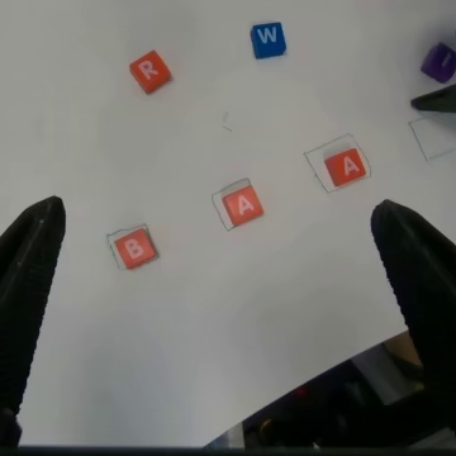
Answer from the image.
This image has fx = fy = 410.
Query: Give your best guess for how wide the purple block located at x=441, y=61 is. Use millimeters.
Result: Looks like 33 mm.
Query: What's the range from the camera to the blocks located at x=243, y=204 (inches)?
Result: Looks like 15.7 in.
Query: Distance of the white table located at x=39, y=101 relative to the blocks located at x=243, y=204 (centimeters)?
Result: approx 22.5 cm
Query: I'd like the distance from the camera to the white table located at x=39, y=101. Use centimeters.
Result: That's 40.3 cm.
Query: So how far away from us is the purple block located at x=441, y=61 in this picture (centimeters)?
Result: About 43.0 cm.
